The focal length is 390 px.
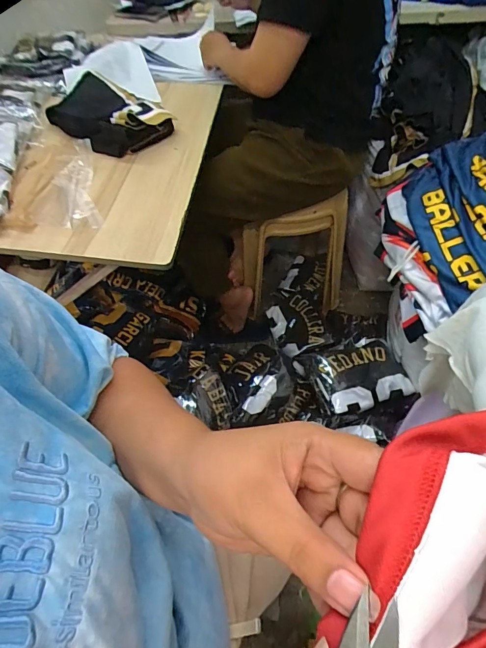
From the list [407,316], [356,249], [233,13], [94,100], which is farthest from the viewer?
[356,249]

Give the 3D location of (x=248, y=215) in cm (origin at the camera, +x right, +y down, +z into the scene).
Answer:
(1.4, -27.3, 98.1)

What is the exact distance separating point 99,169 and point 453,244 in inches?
28.28

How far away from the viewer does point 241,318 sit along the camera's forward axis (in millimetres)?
1203

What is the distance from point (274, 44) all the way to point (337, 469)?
866mm

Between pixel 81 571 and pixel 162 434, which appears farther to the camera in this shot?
pixel 162 434

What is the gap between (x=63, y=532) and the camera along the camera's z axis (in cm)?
20.3

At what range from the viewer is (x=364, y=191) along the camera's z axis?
1326mm

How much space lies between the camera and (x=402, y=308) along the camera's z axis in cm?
90.1

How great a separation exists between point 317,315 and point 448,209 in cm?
50.9

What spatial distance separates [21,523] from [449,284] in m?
0.791

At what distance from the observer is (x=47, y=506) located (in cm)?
20.5

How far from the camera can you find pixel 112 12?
1.293 meters

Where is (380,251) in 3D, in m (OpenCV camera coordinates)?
(0.351, -0.186, 0.996)

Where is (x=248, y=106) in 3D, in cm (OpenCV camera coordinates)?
(1.3, -53.2, 95.7)

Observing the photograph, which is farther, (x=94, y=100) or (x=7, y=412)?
(x=94, y=100)

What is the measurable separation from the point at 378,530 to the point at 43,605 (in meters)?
0.163

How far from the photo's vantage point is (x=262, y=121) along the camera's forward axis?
93.1cm

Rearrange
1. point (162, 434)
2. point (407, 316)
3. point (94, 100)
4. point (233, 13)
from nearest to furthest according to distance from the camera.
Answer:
point (162, 434), point (94, 100), point (407, 316), point (233, 13)

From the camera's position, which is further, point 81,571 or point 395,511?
point 81,571

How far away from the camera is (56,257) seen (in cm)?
61.8

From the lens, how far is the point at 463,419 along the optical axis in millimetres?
186

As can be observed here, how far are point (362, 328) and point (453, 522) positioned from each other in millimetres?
1088
